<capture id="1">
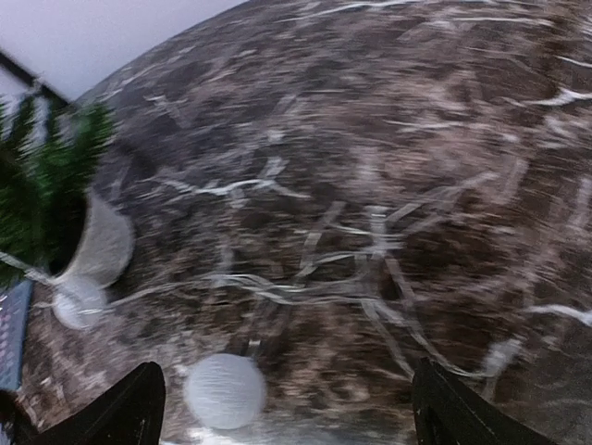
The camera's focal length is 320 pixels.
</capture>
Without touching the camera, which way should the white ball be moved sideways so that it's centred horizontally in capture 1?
Right.

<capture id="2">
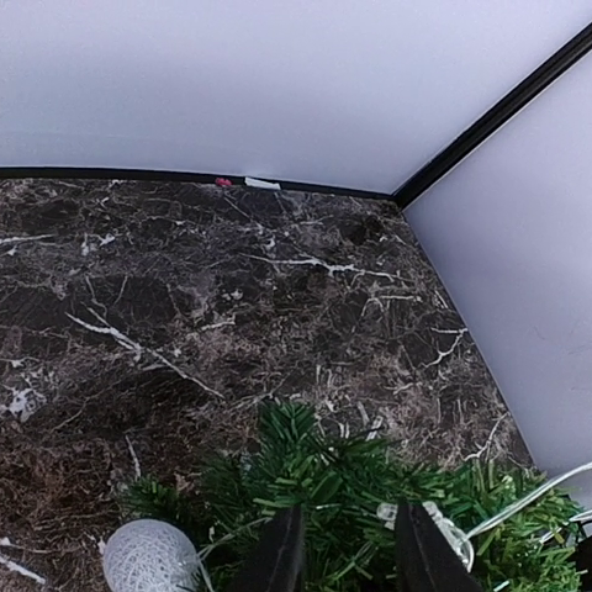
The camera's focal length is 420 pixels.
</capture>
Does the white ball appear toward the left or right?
Left.

